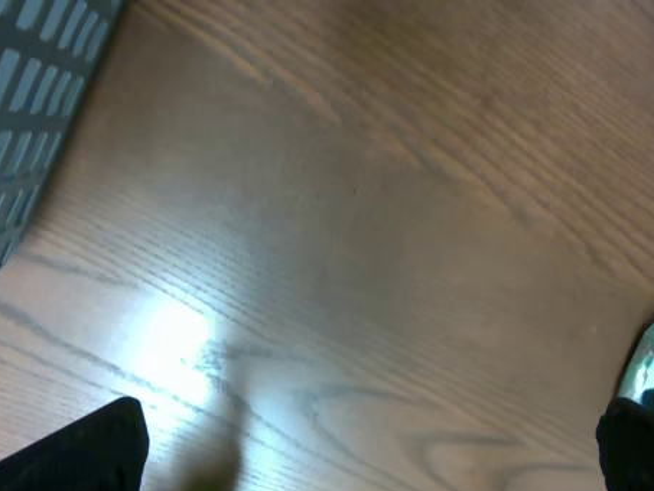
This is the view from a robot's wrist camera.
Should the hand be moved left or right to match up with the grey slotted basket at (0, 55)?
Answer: left
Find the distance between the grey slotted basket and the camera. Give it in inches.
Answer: 7.5
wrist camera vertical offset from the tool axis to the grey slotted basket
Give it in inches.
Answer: up 2.5
